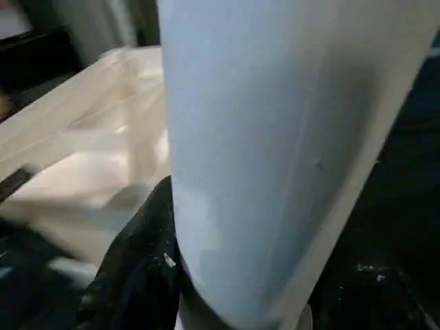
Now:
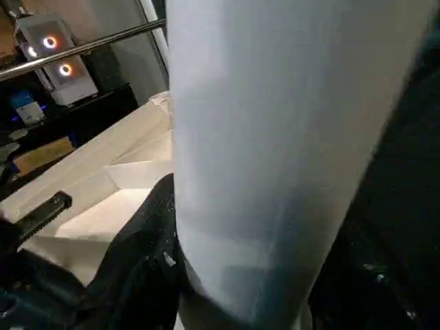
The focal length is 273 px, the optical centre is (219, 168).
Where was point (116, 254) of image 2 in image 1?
on the gripper
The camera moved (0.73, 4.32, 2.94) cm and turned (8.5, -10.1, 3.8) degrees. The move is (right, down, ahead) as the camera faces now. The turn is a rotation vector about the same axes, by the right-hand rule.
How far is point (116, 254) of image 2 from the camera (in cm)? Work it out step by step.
Match in image 1: it moves with the camera, so can't triangulate
Estimated depth ≈ 6.5 cm
